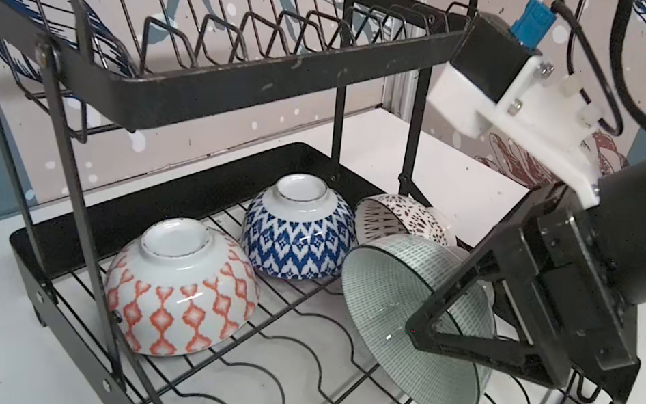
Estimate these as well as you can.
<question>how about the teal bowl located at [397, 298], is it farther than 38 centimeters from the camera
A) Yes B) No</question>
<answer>B</answer>
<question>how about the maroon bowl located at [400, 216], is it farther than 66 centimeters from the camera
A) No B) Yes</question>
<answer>A</answer>
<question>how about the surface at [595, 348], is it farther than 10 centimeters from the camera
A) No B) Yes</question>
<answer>B</answer>
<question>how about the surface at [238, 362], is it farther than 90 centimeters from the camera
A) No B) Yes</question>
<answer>A</answer>
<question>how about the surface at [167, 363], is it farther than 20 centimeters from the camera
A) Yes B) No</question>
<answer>A</answer>
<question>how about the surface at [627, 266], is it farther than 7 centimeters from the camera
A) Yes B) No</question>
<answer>A</answer>
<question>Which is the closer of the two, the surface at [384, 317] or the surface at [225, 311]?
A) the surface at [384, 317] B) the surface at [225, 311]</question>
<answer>A</answer>
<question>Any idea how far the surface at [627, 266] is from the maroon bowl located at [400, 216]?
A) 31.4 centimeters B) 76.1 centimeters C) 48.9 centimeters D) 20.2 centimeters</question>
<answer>D</answer>
